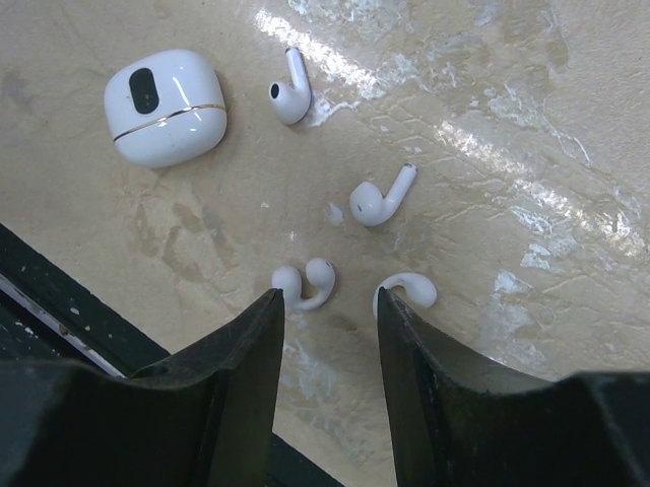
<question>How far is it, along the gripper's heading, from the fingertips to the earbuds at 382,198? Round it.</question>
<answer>around 4 cm</answer>
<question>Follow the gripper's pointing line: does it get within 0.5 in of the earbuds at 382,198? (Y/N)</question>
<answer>N</answer>
